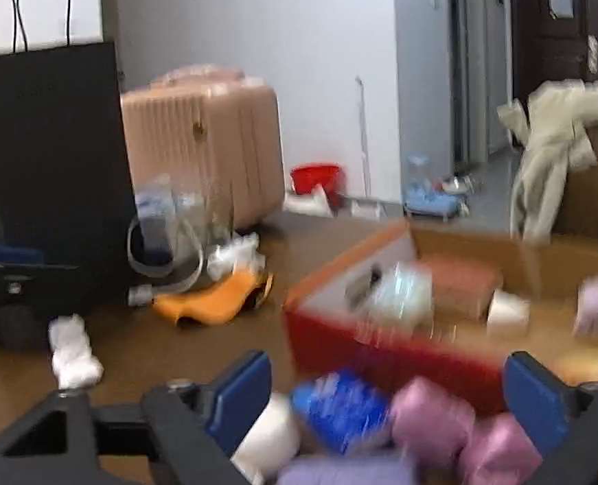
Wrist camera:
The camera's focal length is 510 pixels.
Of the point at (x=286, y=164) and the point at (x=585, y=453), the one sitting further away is the point at (x=286, y=164).
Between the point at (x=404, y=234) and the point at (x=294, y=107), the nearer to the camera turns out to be the point at (x=404, y=234).
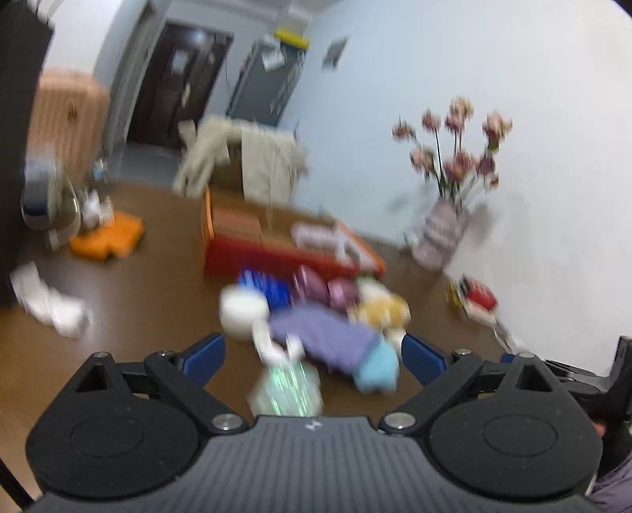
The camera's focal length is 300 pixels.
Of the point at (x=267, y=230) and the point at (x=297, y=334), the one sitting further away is the point at (x=267, y=230).
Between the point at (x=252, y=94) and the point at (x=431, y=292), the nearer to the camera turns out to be the point at (x=431, y=292).
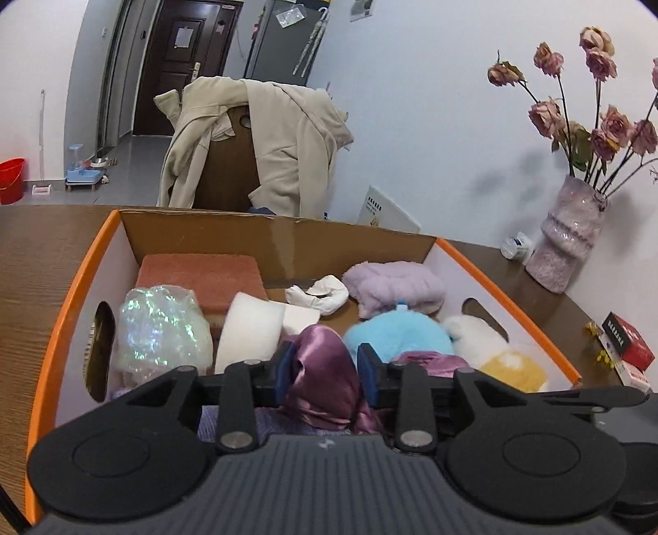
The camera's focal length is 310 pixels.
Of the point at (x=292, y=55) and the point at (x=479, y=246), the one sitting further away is the point at (x=292, y=55).
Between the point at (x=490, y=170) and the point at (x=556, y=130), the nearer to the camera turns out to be the point at (x=556, y=130).
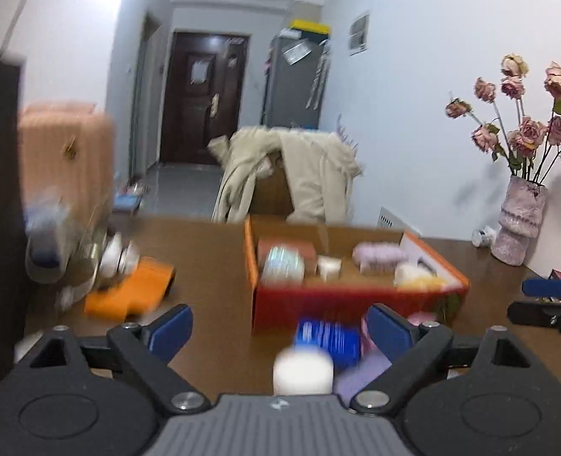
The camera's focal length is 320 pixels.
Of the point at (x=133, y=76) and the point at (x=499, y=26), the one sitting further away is the point at (x=133, y=76).
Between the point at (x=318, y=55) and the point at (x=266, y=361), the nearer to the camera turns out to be the point at (x=266, y=361).
